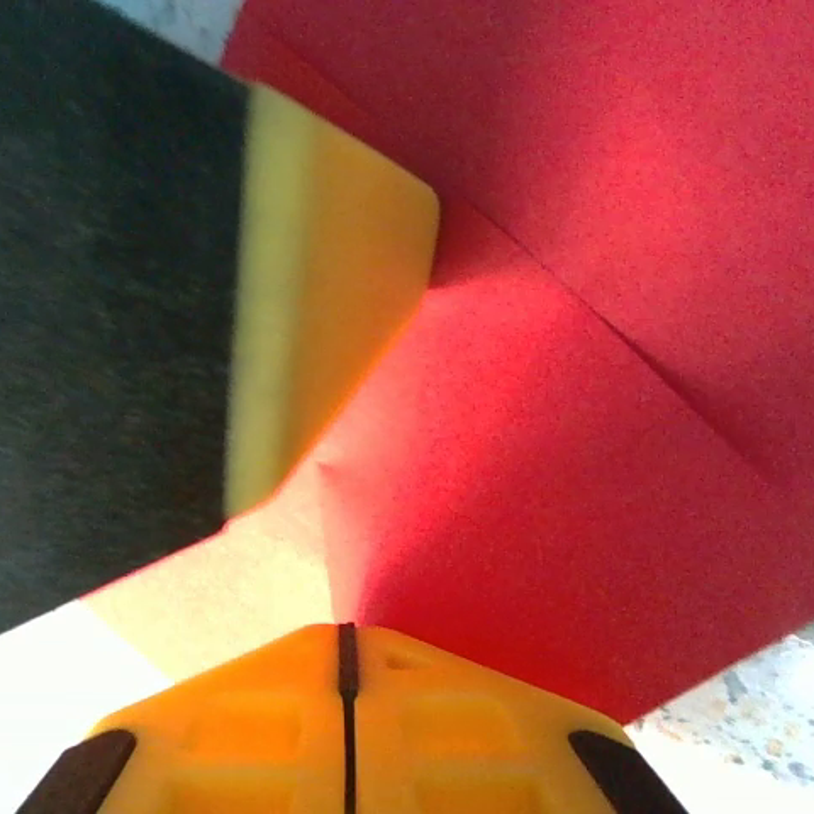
Operator: What translation, sideways and vertical only, points the jaws at the paper near (609, 424) in inches?
Robot: 1.2 inches to the right, then 1.4 inches up
